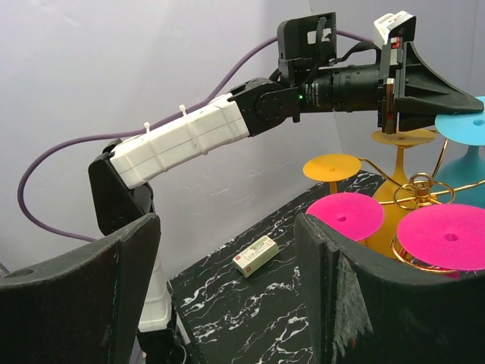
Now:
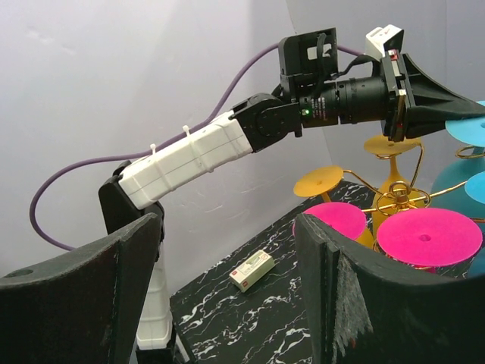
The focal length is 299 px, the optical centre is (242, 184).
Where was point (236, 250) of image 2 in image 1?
[240, 235]
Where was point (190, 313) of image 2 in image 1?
[192, 296]
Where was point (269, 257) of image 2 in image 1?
[273, 243]
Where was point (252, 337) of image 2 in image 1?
[254, 323]
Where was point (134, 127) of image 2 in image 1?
[139, 104]
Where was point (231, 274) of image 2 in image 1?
[234, 259]
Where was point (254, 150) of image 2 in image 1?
moved
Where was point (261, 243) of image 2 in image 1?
[266, 229]
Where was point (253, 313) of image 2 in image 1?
[255, 299]
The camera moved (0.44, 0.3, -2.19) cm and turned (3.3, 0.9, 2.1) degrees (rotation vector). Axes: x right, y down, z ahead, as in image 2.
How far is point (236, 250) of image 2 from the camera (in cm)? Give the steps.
In image 1: (240, 235)
Lens distortion: small
Corrected for the turn = (240, 235) rotated by (-3.3, -0.9, -2.1) degrees = (237, 253)
Shift in y = 253 - 250 = 3 px, too small to triangulate
Estimated depth ≈ 92.5 cm
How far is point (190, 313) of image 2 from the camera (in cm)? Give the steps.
In image 1: (192, 296)
Lens distortion: small
Corrected for the turn = (192, 296) rotated by (-3.3, -0.9, -2.1) degrees = (190, 318)
Shift in y = 318 - 313 = 5 px, too small to triangulate
Estimated depth ≈ 75.9 cm
